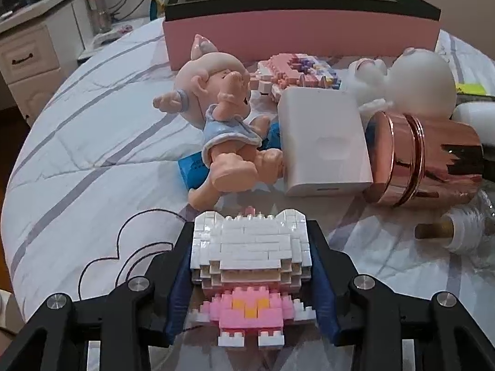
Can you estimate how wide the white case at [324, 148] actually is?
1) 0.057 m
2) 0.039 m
2
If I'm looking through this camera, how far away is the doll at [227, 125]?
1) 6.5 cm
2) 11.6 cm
2
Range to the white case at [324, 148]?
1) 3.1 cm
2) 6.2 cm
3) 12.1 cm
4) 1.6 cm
3
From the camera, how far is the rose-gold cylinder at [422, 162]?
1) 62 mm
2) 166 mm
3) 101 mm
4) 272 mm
3
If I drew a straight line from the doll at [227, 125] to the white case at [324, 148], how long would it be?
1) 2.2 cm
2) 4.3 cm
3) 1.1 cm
2
